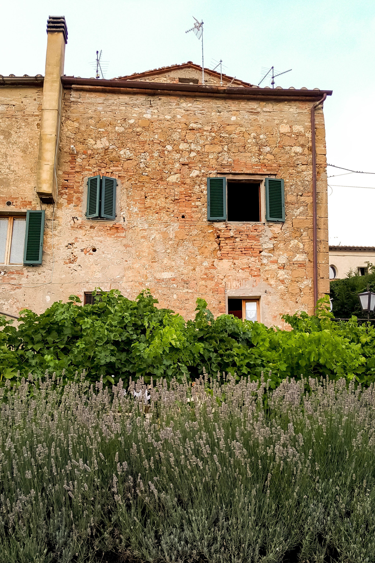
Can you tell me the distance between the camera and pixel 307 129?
32.9ft

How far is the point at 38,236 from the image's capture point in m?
9.13

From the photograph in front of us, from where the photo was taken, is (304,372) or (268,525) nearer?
(268,525)

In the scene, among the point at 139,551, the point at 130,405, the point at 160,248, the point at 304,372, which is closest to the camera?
the point at 139,551

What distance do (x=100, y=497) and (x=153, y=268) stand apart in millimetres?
7140

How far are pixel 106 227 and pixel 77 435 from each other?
6976mm

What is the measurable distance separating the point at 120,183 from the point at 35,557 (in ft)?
27.1

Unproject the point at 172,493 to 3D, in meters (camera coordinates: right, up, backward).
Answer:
(-0.08, -1.11, -2.31)

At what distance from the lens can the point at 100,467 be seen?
2536 millimetres

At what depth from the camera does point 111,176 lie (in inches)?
374

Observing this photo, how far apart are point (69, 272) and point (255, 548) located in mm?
7739

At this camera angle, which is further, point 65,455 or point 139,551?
point 65,455

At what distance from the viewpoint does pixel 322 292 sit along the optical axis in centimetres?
952

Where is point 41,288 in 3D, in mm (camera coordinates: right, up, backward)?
(-3021, -148, -9113)

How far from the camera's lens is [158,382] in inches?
149

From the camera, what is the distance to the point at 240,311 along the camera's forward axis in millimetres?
9650

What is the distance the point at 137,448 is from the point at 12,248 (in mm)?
7758

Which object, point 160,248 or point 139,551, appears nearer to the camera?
point 139,551

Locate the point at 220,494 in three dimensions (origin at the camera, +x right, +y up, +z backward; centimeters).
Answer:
(17, -112, -233)

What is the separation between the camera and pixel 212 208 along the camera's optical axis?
953 centimetres

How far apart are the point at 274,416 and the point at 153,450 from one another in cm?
100

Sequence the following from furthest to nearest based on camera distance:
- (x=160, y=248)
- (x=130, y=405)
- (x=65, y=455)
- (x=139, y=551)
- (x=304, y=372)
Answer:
(x=160, y=248) → (x=304, y=372) → (x=130, y=405) → (x=65, y=455) → (x=139, y=551)

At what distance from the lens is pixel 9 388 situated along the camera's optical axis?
386 centimetres
